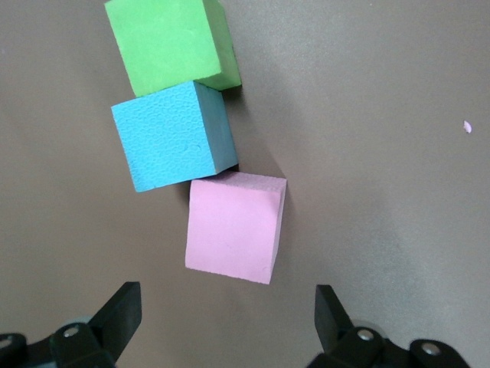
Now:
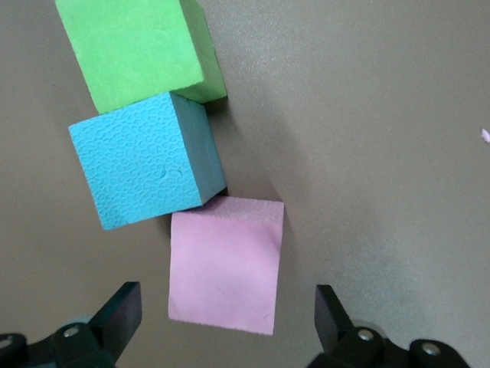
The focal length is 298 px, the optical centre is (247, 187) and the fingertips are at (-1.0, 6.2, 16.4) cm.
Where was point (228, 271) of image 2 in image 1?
[235, 229]
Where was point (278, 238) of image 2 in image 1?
[277, 204]
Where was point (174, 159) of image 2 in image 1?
[195, 136]
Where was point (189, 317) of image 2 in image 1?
[202, 266]
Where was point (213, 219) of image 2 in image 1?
[225, 187]
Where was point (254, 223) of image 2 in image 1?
[258, 191]
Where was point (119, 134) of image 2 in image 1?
[151, 114]
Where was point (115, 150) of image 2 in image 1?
[148, 127]
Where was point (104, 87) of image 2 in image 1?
[141, 75]
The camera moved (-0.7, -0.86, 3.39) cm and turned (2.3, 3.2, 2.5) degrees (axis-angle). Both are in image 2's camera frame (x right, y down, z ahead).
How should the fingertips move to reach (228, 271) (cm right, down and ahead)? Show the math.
In image 1: (235, 229)
Lens distortion: small
Without the rotation = (235, 229) rotated by (-2.3, -3.2, -2.5) degrees = (220, 242)
Shift in y = 242 - 271 = -29 px
Pixels from centre = 242 - 187 = 55 px
Depth = (focal length * move down - pixels from centre * move ahead) / shift = (298 * (-0.86) - 55 * 3.39) / (-29) = (-256.28 - 186.45) / (-29) = -442.73 / (-29) = 15.3 cm
Right of the camera = (x - centre x) * depth / focal length = (228 - 247) * 15.3 / 298 = -1.0 cm
Down from the camera = (y - centre y) * depth / focal length = (271 - 187) * 15.3 / 298 = 4.3 cm
Offset = (right, down, depth) - fingertips = (-1.0, 4.3, 15.3) - (-1.0, 6.2, 16.4) = (0.0, -1.9, -1.1) cm
Between the fingers? no
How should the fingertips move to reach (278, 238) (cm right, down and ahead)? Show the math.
In image 1: (277, 204)
Lens distortion: small
Without the rotation = (277, 204) rotated by (-2.3, -3.2, -2.5) degrees = (261, 215)
Shift in y = 215 - 238 = -23 px
Pixels from centre = 215 - 187 = 28 px
Depth = (focal length * move down - pixels from centre * move ahead) / shift = (298 * (-0.86) - 28 * 3.39) / (-23) = (-256.28 - 94.92) / (-23) = -351.2 / (-23) = 15.3 cm
Right of the camera = (x - centre x) * depth / focal length = (278 - 247) * 15.3 / 298 = 1.6 cm
Down from the camera = (y - centre y) * depth / focal length = (238 - 187) * 15.3 / 298 = 2.6 cm
Offset = (right, down, depth) - fingertips = (1.6, 2.6, 15.3) - (-1.0, 6.2, 16.4) = (2.6, -3.6, -1.1) cm
Between the fingers? no
